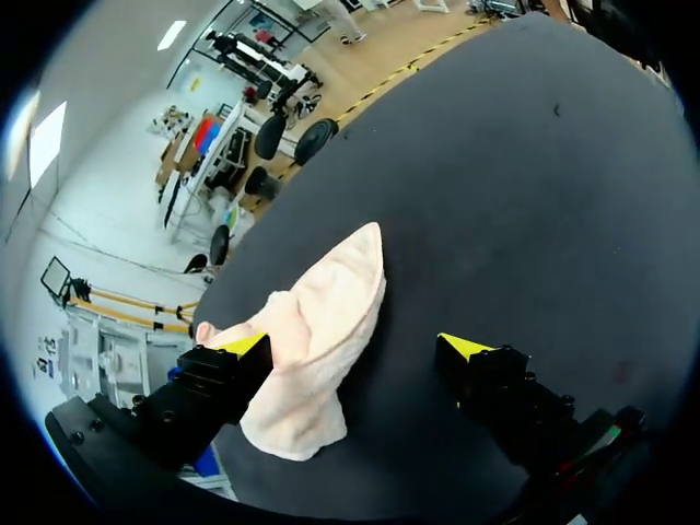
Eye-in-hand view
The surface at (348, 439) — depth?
around 18.6 cm
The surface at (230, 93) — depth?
around 325.5 cm
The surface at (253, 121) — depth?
around 141.4 cm
